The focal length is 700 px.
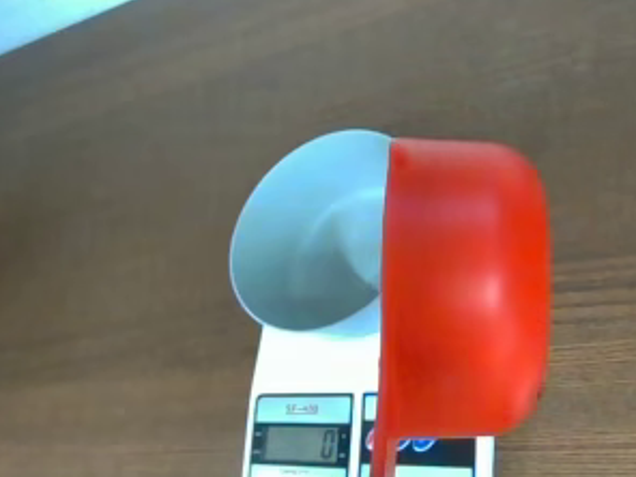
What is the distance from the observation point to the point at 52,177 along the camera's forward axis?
706 millimetres

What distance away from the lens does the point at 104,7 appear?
79.9cm

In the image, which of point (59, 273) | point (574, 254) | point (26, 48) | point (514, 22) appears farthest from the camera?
point (26, 48)

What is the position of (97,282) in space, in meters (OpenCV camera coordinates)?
(-0.179, 0.037, 0.596)

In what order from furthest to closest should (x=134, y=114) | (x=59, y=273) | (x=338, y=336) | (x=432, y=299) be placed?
(x=134, y=114) → (x=59, y=273) → (x=338, y=336) → (x=432, y=299)

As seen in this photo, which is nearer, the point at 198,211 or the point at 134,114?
the point at 198,211

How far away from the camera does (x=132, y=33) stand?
2.464 ft

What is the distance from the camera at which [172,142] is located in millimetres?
629

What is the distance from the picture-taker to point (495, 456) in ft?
1.16

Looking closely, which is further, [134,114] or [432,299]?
[134,114]

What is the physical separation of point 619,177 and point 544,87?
0.09 m

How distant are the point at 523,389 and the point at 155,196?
21.19 inches

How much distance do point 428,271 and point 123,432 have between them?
456 millimetres

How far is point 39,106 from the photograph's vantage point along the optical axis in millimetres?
783

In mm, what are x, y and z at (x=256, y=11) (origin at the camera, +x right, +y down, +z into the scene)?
(-53, -204, 652)

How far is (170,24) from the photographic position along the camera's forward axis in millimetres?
718

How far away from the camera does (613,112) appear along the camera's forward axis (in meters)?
0.41

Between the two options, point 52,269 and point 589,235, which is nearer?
point 589,235

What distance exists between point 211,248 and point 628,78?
12.42 inches

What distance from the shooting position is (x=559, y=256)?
15.15 inches

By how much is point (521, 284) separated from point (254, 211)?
322mm

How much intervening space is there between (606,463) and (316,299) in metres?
0.18

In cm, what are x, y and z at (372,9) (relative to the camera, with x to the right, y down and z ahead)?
(4.6, -18.3, 56.9)
